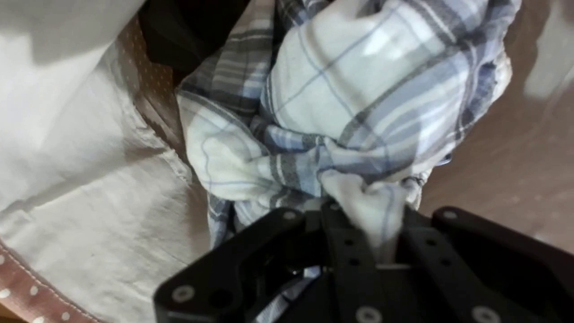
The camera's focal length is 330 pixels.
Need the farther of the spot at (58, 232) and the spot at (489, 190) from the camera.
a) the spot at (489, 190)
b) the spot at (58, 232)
a
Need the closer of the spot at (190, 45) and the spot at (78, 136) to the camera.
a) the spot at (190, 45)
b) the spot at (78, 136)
b
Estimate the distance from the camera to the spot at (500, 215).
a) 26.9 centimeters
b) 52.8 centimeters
a
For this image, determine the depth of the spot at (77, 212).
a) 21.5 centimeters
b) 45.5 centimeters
a
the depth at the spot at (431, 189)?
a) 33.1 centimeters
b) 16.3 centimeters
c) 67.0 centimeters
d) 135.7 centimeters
a
